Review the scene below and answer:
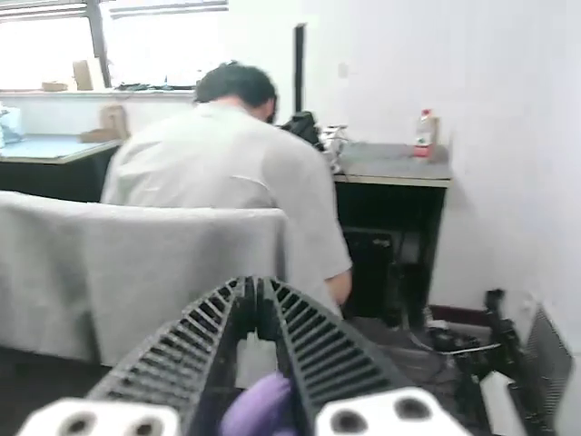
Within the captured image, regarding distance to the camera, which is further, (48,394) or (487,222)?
(487,222)

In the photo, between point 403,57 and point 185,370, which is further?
point 403,57

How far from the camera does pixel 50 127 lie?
217.0 cm

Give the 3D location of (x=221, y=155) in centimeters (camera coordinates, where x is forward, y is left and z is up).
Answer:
(64.4, 10.0, 8.7)

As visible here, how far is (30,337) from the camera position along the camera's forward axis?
0.653 meters

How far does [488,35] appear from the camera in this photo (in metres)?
1.388

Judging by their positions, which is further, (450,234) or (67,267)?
(450,234)

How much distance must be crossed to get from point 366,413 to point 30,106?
255.0cm

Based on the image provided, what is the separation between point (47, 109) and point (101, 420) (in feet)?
8.042

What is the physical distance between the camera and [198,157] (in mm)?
655

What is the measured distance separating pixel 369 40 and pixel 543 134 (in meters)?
0.692

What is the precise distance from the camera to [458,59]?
1462 mm

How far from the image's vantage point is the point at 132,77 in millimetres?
2013

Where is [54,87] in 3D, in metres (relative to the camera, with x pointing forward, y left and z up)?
(2.106, 1.172, 0.631)

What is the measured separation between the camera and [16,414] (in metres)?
0.525

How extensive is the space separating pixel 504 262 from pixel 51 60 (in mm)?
2313

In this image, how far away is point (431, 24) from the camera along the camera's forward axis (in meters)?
1.458

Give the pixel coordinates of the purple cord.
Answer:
[259, 405]
